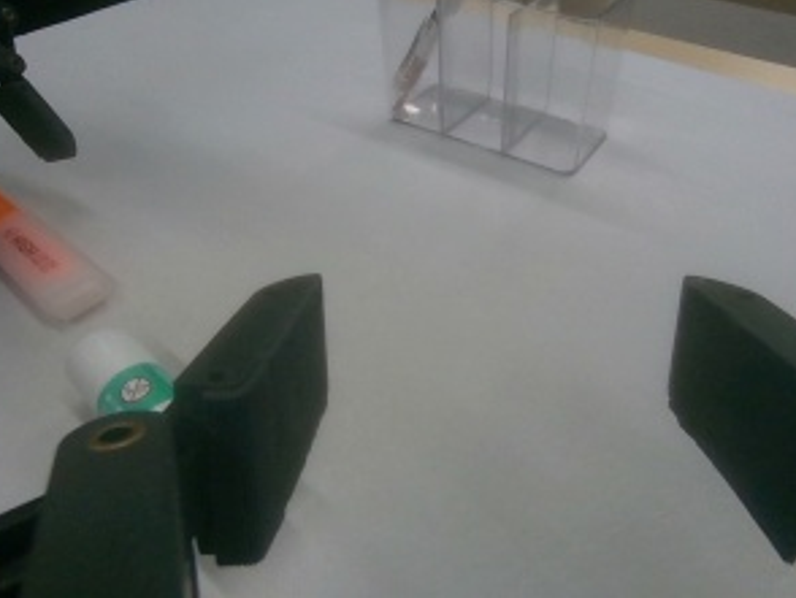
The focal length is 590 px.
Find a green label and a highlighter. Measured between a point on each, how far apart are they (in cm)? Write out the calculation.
Green label: pixel (136, 391), depth ~ 19.4 cm
Highlighter: pixel (58, 280), depth ~ 25.3 cm
Difference in the image plane ~ 7.5 cm
Depth difference = 25.3 - 19.4 = 5.9 cm
Total distance = sqrt(difference in the image plane**2 + depth difference**2) = sqrt(7.5**2 + 5.9**2) = 9.5 cm
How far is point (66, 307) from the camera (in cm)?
25.1
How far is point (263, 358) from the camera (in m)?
0.072
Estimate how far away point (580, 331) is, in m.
0.247
